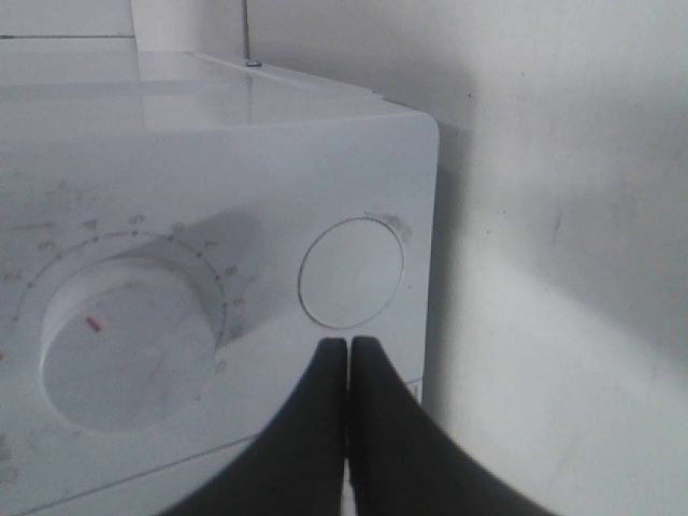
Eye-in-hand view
In the real world, how wide is the round button at column 350, row 272?
a. 24 millimetres b. 36 millimetres
Answer: b
